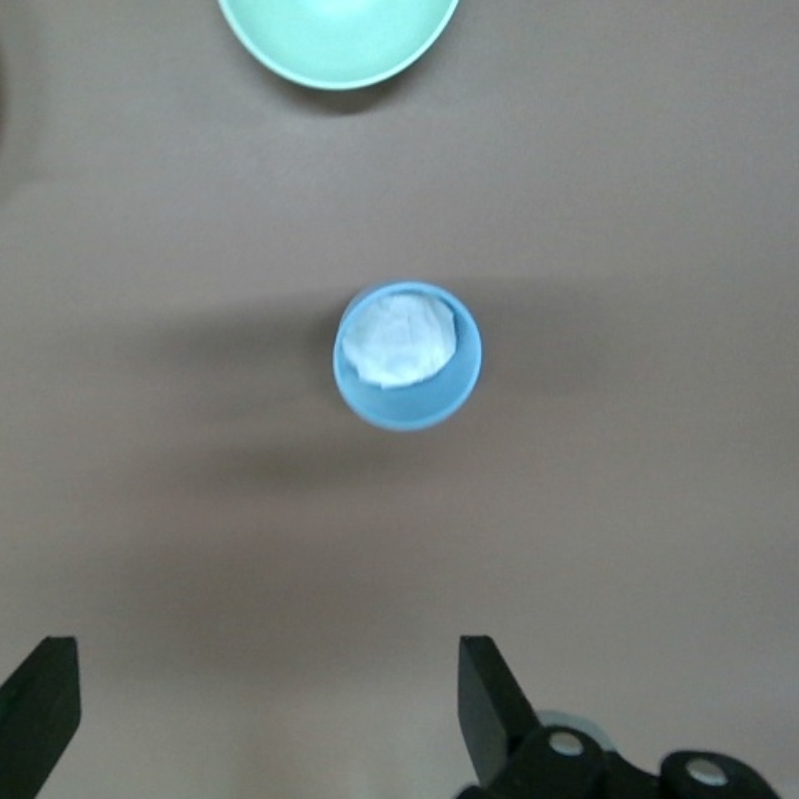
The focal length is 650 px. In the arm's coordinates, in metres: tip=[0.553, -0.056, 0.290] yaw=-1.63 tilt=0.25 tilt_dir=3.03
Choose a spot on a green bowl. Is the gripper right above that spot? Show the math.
Green bowl: pixel (318, 42)
Spot straight below the gripper: (301, 354)
Gap right in the image ≈ 0.014 m
Gap up in the image ≈ 0.191 m
Image right, in the arm's axes = (cos(yaw), sin(yaw)) = (cos(-1.63), sin(-1.63)) = (-0.059, -0.998)
Image up, in the arm's axes = (-sin(yaw), cos(yaw)) = (0.998, -0.059)
Move = gap right × image right + gap up × image up = 0.014 × (-0.059, -0.998) + 0.191 × (0.998, -0.059) = (0.190, -0.025) m
Goal = tip + move = (0.553, -0.056) + (0.190, -0.025) = (0.743, -0.081) m
Length of the move = √(0.190² + (-0.025)²) = 0.192 m
Lined up (within 0.02 m)? 0.192 ≥ 0.02, so no
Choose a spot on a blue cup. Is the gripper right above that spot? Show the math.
Blue cup: pixel (418, 406)
Spot straight below the gripper: (301, 354)
Gap right in the image ≈ 0.073 m
Gap up in the image ≈ -0.021 m
Image right, in the arm's axes = (cos(yaw), sin(yaw)) = (cos(-1.63), sin(-1.63)) = (-0.059, -0.998)
Image up, in the arm's axes = (-sin(yaw), cos(yaw)) = (0.998, -0.059)
Move = gap right × image right + gap up × image up = 0.073 × (-0.059, -0.998) + (-0.021) × (0.998, -0.059) = (-0.025, -0.072) m
Goal = tip + move = (0.553, -0.056) + (-0.025, -0.072) = (0.528, -0.128) m
Length of the move = √((-0.025)² + (-0.072)²) = 0.076 m
Lined up (within 0.02 m)? 0.076 ≥ 0.02, so no
